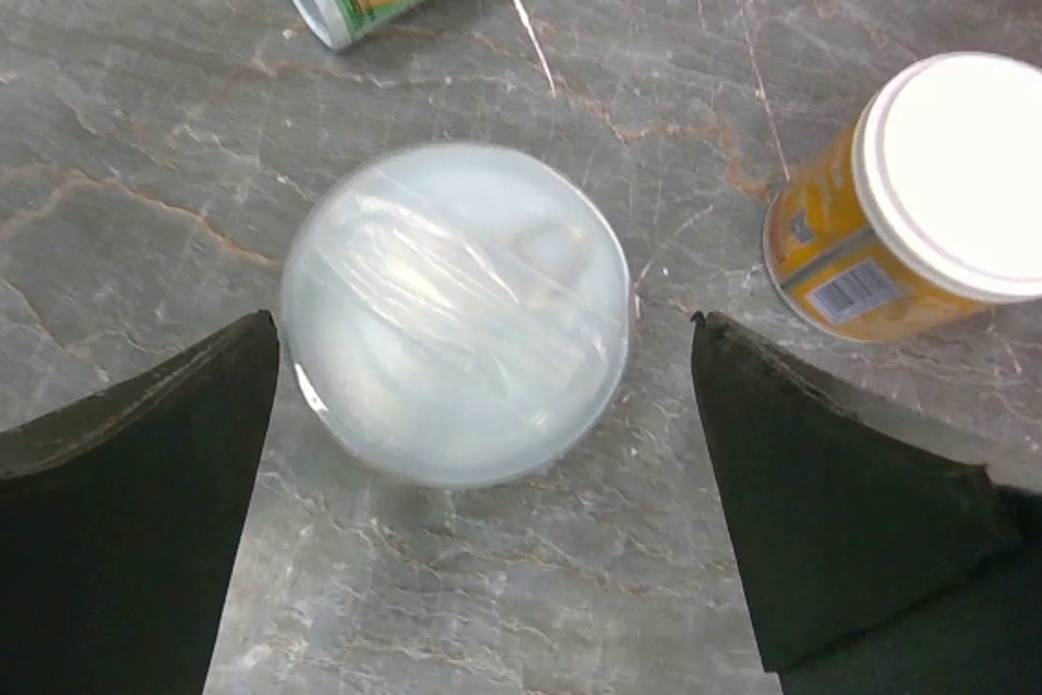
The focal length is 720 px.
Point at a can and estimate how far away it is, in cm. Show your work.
Pixel: (932, 217)
Edge pixels: (894, 78), (962, 316)
Size in the image = sqrt((962 - 894)**2 + (316 - 78)**2) = 248 px
Physical size ~ 6.5 cm
Depth = focal length * physical size / size in the image = 720 * 6.5 / 248 = 18.9 cm
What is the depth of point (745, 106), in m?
0.264
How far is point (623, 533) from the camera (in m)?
0.219
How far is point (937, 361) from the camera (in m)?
0.237
